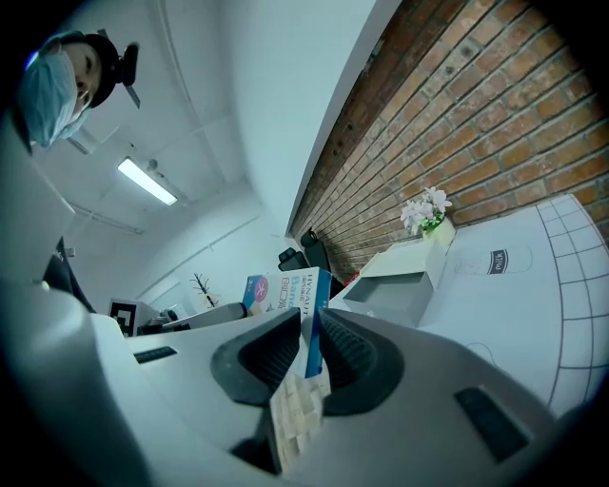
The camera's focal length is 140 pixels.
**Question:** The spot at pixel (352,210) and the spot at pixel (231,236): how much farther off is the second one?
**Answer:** 6.5 feet

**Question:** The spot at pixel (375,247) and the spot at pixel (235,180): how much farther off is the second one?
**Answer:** 7.1 feet

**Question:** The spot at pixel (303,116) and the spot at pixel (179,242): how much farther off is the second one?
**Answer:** 6.7 feet

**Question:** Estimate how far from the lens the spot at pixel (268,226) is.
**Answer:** 10.1 feet

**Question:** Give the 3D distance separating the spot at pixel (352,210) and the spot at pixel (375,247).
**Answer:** 1.0 feet

